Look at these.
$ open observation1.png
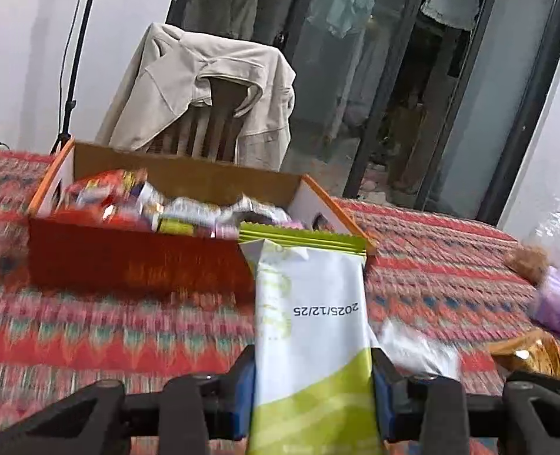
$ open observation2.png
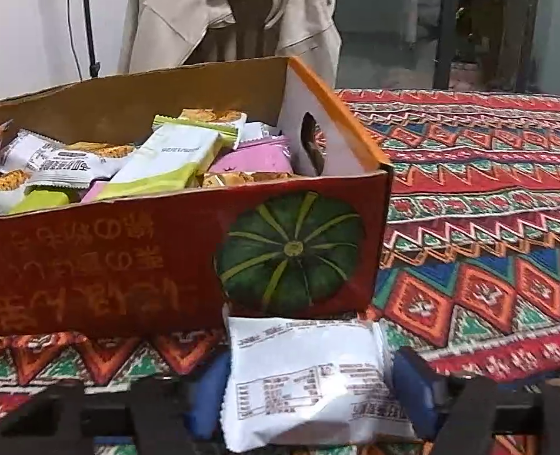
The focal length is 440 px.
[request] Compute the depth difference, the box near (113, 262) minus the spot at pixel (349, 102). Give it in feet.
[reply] About -1.0 ft
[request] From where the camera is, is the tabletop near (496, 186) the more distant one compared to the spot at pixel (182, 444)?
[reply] Yes
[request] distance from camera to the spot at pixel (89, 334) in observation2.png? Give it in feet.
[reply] About 0.6 ft
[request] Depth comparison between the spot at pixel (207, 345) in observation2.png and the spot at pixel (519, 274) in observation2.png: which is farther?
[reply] The spot at pixel (519, 274) in observation2.png
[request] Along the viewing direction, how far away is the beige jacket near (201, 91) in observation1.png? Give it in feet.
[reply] About 4.2 ft
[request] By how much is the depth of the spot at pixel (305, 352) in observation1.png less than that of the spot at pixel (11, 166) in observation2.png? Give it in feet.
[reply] 0.5 ft
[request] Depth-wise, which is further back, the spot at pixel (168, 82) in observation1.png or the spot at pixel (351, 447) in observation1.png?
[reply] The spot at pixel (168, 82) in observation1.png
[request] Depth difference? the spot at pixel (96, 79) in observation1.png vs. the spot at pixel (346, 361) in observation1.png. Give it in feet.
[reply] About 5.2 ft
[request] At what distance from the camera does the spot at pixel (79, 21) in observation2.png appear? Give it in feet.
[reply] About 4.9 ft
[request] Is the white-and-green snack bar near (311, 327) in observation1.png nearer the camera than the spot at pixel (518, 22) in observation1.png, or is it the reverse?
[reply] The white-and-green snack bar near (311, 327) in observation1.png
